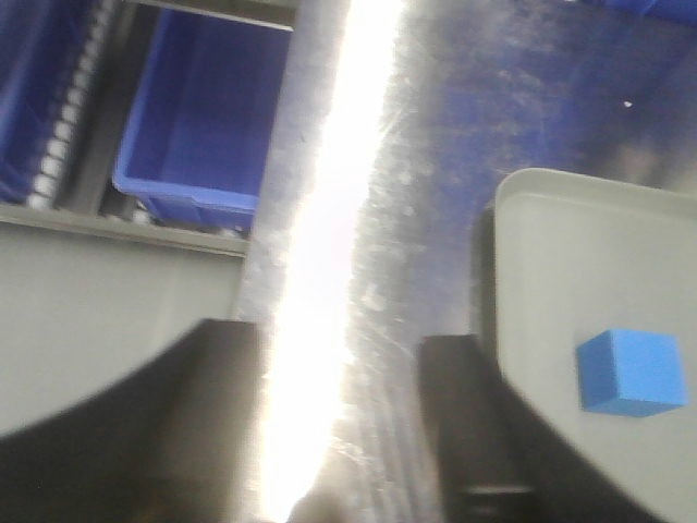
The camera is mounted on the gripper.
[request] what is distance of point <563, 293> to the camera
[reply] 31.7 centimetres
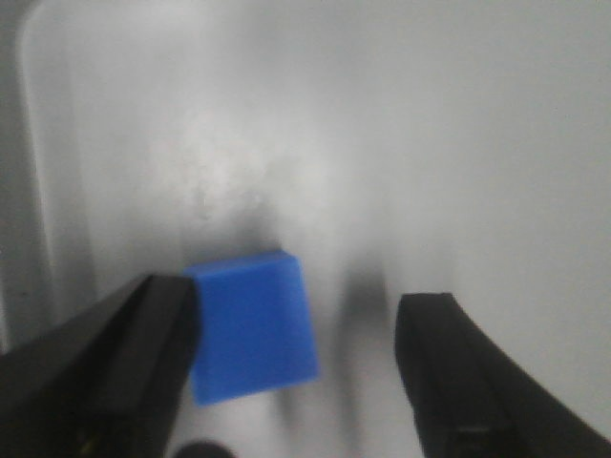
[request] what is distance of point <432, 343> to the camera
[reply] 9.3 centimetres
